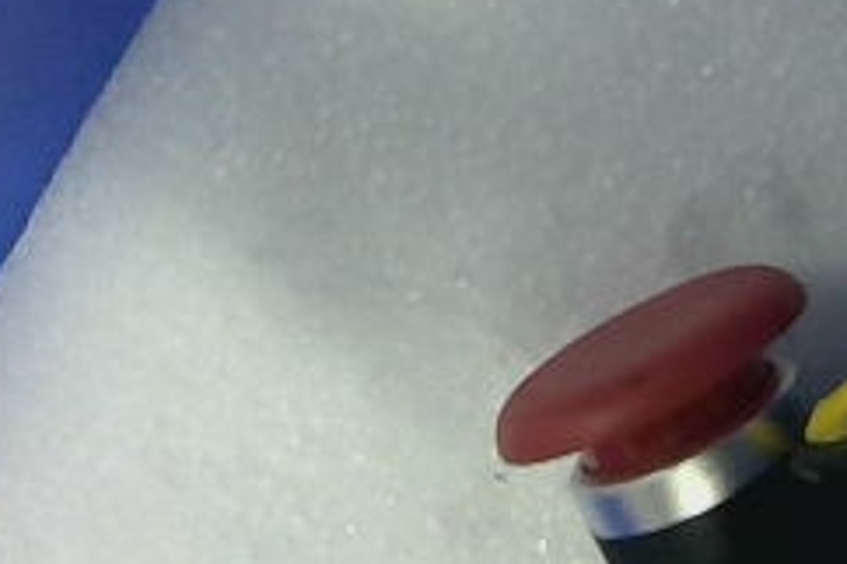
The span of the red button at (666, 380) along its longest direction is 36 mm.
